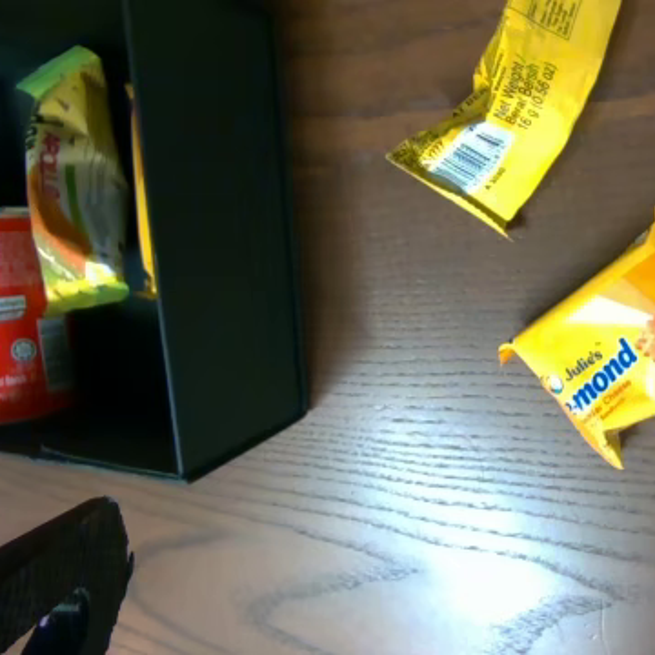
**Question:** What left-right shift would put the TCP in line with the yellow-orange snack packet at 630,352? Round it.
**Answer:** 7cm right.

